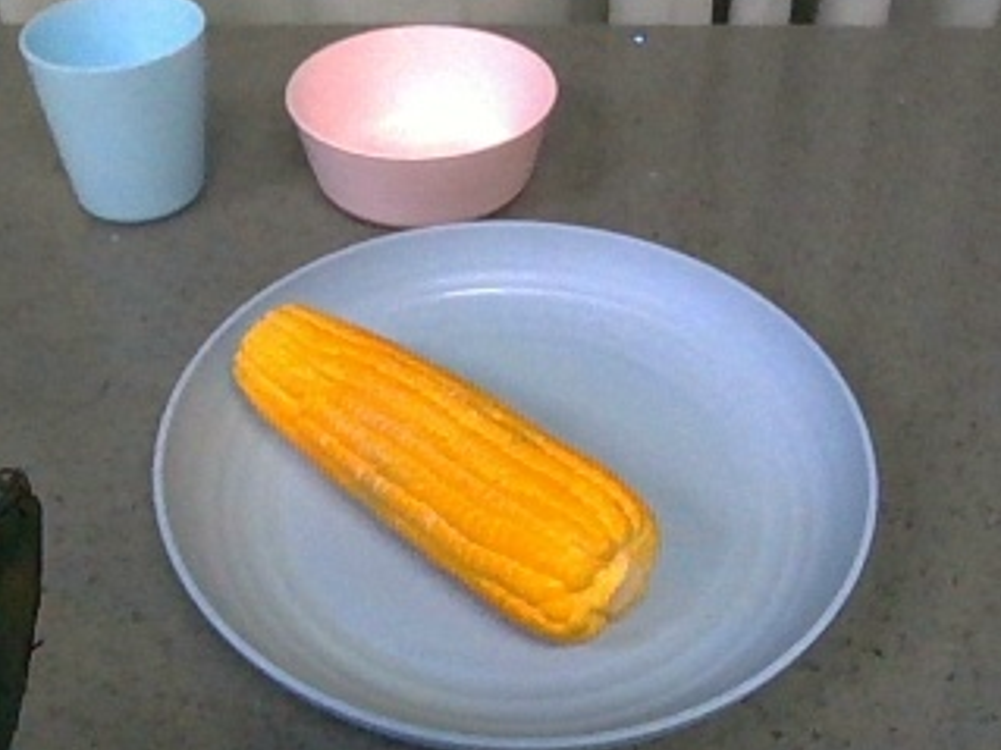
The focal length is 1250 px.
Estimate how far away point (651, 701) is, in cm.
34.4
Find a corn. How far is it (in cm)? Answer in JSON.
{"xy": [535, 525], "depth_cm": 34.9}
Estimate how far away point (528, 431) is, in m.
0.38
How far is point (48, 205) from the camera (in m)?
0.58
